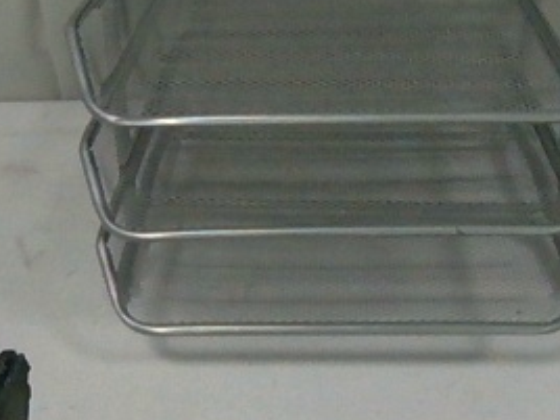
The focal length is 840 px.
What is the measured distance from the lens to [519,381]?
0.46 m

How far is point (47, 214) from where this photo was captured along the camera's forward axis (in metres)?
0.60

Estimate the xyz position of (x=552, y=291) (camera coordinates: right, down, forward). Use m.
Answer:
(0.169, 0.050, 0.520)

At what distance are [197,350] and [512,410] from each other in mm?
177

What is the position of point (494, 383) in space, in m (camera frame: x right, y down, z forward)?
(0.116, 0.094, 0.459)

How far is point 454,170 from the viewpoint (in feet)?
2.07

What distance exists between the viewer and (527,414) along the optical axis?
440 millimetres

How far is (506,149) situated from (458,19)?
125mm

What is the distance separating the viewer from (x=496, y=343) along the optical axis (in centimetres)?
48.6

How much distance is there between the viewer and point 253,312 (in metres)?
0.51

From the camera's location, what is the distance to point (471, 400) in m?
0.45

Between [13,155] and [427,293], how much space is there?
35.8cm

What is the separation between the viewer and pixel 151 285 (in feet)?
1.73

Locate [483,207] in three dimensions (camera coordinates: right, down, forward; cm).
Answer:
(14.4, -0.2, 59.0)

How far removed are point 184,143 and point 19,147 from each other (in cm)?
14.0

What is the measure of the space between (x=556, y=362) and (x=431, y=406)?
81 millimetres

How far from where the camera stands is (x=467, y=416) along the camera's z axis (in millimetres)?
439
